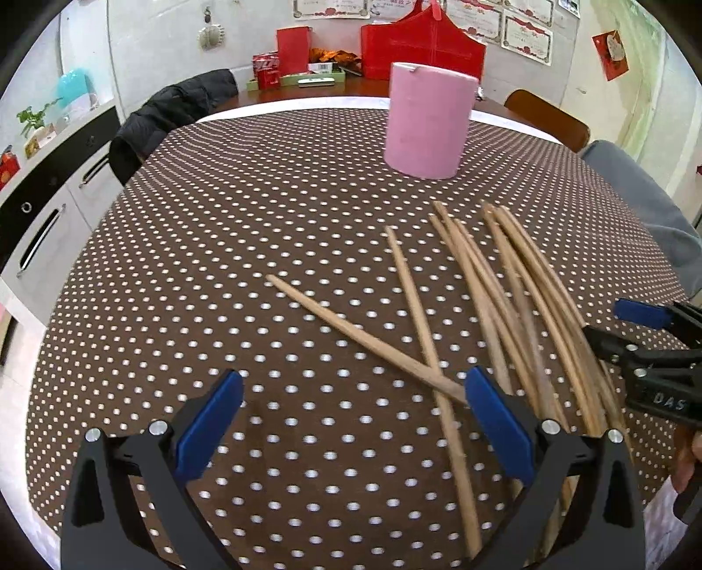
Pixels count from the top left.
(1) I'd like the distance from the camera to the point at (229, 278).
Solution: 16.2 cm
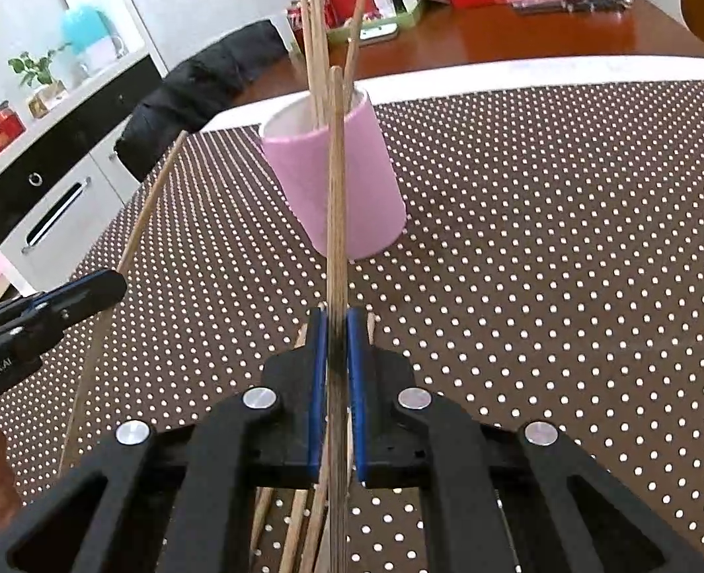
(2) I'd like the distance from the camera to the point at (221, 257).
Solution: 35.8 cm
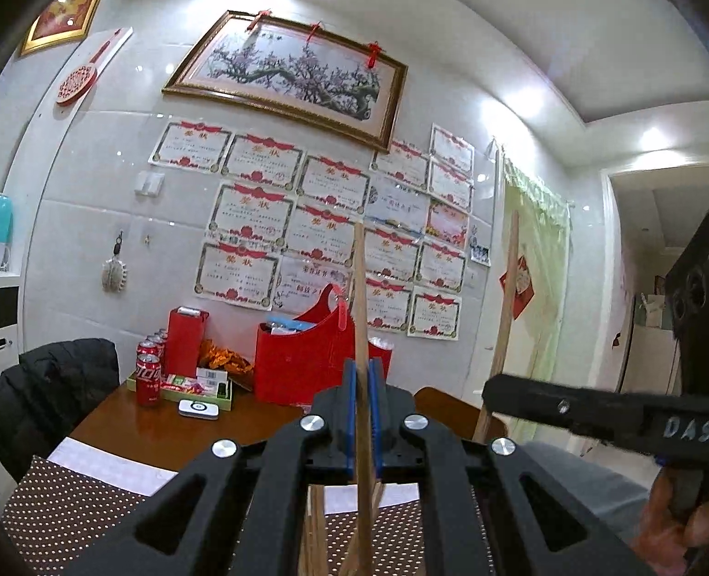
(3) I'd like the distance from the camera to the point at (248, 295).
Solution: 88.0 cm
